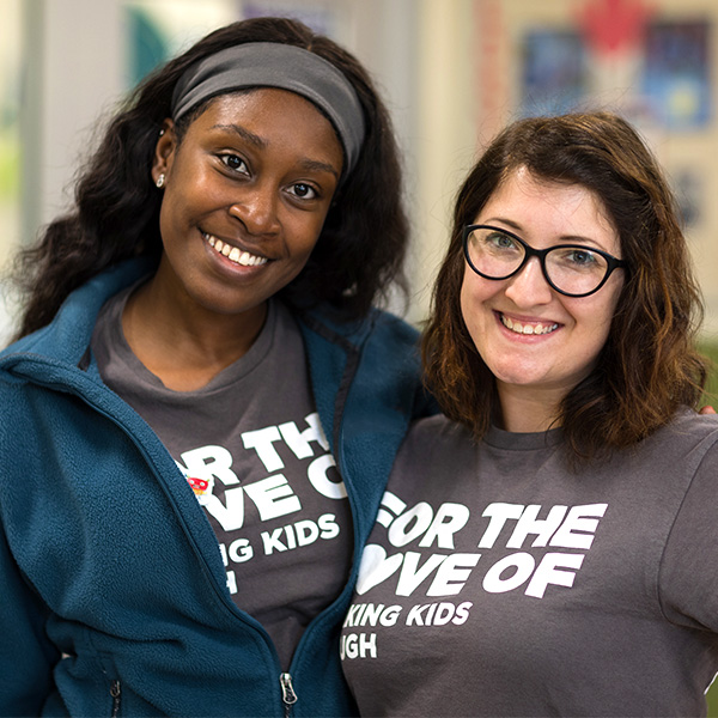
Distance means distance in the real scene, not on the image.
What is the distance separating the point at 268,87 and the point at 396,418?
642 millimetres

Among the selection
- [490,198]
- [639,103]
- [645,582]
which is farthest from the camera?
[639,103]

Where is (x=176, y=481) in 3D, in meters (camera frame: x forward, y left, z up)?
(1.54, 0.29, -0.19)

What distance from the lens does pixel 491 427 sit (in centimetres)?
167

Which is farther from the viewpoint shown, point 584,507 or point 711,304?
point 711,304

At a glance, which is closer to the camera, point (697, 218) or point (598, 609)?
point (598, 609)

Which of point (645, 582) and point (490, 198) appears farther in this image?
point (490, 198)

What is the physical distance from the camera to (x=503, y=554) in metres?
1.50

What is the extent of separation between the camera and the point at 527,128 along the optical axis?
5.27 feet

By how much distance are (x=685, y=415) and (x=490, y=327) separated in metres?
0.33

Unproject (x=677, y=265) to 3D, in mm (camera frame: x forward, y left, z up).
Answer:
(1527, -495, 146)

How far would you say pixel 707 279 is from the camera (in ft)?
14.8

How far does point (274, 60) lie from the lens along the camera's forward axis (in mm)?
1734

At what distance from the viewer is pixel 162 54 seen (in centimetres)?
349

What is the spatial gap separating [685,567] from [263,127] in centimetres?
97

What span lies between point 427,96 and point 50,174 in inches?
78.3

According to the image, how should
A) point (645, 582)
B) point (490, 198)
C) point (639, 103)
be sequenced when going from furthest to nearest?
1. point (639, 103)
2. point (490, 198)
3. point (645, 582)

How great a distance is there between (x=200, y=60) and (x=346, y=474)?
2.66ft

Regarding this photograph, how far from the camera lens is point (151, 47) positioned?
346cm

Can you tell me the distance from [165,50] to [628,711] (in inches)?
113

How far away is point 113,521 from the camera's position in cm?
154

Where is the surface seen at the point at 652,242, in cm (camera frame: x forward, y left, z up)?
(149, -44, 18)

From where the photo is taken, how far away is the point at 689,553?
1331mm
